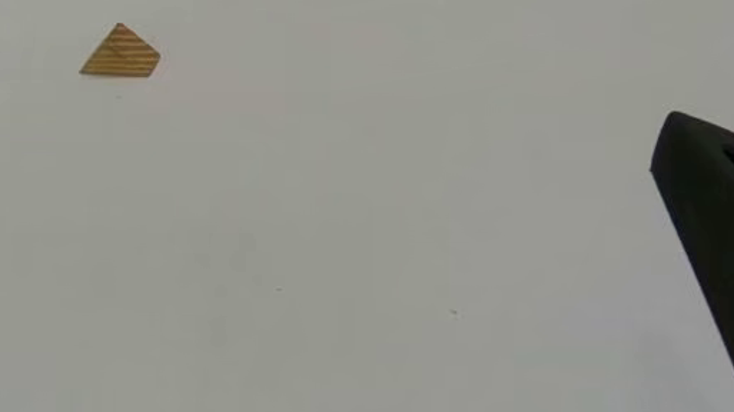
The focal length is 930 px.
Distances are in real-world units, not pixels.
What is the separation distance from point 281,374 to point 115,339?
79 millimetres

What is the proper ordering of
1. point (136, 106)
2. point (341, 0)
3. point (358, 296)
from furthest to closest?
point (341, 0) → point (136, 106) → point (358, 296)

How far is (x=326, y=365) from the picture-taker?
0.40 m

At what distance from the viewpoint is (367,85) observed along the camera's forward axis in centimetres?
54.8

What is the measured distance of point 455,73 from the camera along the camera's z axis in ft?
1.82

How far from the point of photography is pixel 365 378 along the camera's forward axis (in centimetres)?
39.3

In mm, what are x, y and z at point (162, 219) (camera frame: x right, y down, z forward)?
(-106, 7, 468)

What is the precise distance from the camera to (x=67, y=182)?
1.612ft

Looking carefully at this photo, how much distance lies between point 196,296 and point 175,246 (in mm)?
37

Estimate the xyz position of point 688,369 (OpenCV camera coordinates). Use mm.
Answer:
(129, 66, 395)

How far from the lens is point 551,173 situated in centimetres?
48.7

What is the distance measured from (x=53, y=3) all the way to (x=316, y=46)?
206mm

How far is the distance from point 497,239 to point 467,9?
0.693ft

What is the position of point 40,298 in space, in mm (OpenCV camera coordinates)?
(-157, 44, 428)

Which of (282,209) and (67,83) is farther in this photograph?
(67,83)

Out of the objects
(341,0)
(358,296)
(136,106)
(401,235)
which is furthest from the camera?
(341,0)

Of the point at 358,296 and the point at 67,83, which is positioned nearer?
the point at 358,296

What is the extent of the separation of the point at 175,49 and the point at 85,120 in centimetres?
8.6

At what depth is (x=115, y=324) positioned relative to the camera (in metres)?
0.42

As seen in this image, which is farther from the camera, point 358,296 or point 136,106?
point 136,106

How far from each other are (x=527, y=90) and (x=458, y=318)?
0.575ft

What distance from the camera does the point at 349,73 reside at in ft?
1.83

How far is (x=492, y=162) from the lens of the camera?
0.49 metres
